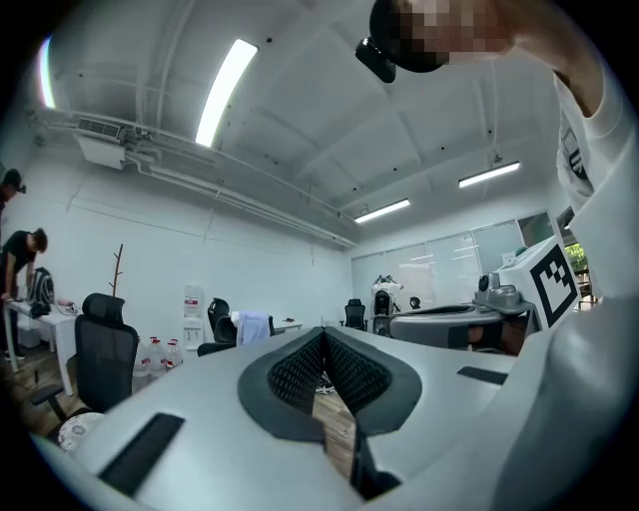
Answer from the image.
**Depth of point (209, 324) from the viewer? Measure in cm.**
188.9

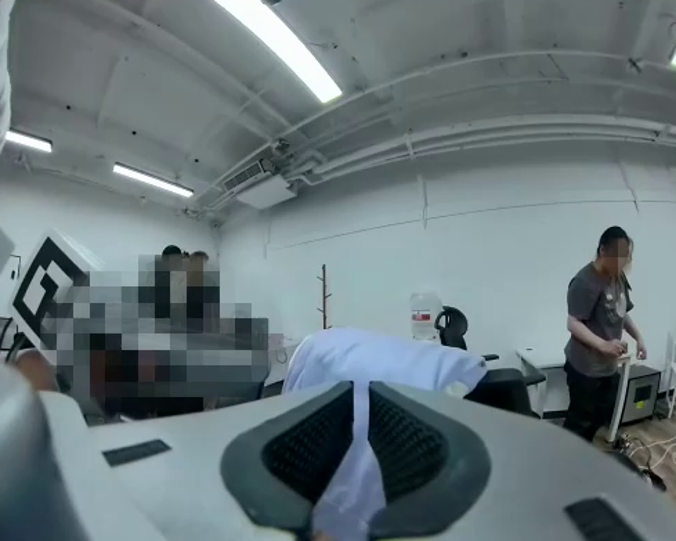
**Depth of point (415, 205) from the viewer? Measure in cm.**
217.8

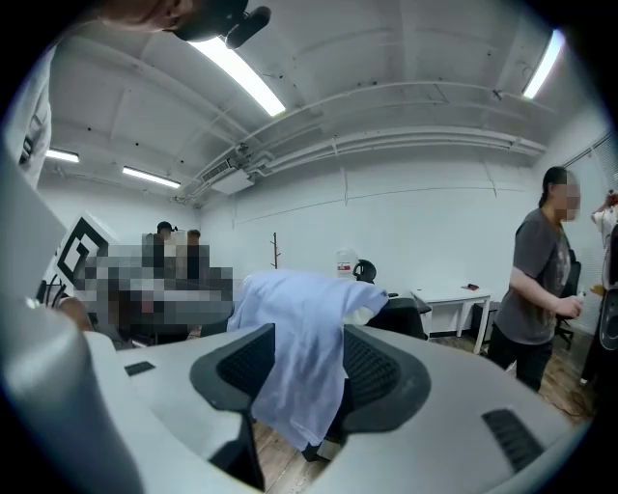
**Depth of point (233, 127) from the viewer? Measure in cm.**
185.1

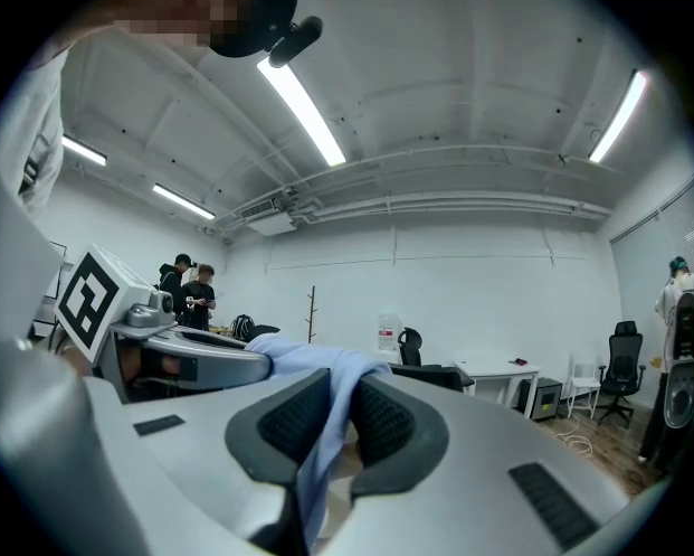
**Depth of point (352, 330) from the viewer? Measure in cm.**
235.6

